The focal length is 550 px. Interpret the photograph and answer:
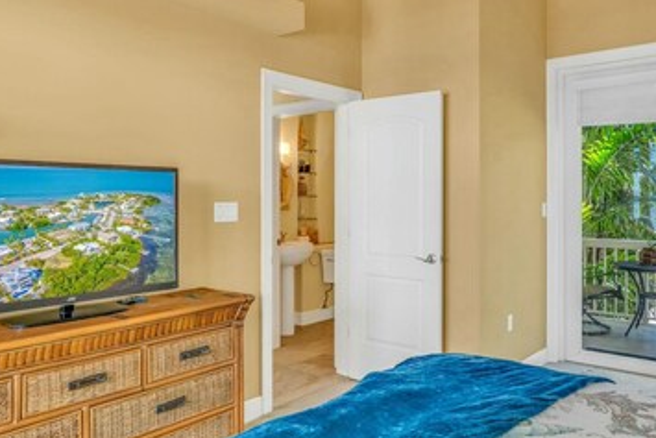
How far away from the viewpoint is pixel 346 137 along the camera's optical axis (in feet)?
13.2

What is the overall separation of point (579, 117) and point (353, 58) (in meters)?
1.83

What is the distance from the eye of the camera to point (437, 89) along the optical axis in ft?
12.0

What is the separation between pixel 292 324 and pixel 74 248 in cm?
316

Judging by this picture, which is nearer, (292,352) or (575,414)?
(575,414)

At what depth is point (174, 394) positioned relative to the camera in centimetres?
251

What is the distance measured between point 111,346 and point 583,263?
3404 millimetres

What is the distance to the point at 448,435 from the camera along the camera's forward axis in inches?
55.1

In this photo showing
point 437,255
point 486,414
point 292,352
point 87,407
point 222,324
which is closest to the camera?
point 486,414

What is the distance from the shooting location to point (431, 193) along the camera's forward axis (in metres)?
3.57

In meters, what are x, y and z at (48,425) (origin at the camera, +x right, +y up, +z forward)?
(-0.98, -0.73, 2.15)

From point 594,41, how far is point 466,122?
1381 mm

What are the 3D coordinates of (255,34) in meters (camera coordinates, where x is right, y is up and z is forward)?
(-0.41, 1.11, 3.28)

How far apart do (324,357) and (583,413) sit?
10.3 feet

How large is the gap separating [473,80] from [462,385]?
2283mm

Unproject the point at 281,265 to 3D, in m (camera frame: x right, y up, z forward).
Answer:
(-0.39, -0.41, 5.05)

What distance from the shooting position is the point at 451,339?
11.9ft

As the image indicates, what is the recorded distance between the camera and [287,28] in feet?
10.5

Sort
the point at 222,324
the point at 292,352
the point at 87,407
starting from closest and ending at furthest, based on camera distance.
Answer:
the point at 87,407
the point at 222,324
the point at 292,352

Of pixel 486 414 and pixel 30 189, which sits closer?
pixel 486 414

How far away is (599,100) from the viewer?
13.0ft

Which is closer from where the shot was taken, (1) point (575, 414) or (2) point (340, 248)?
(1) point (575, 414)

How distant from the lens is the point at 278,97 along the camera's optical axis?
5095mm
